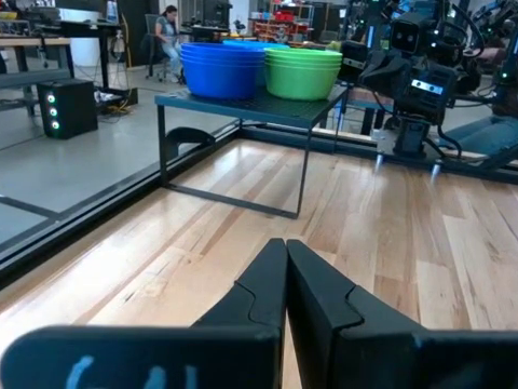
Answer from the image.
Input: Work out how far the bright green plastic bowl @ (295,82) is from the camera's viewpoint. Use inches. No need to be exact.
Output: roughly 19 inches
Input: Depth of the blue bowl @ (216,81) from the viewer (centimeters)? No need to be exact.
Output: roughly 45 centimeters
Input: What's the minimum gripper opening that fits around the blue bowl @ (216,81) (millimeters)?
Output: roughly 41 millimeters
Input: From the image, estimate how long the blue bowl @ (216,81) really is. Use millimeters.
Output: roughly 91 millimeters
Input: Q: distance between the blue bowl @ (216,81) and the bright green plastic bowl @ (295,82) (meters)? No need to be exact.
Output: roughly 0.11 meters
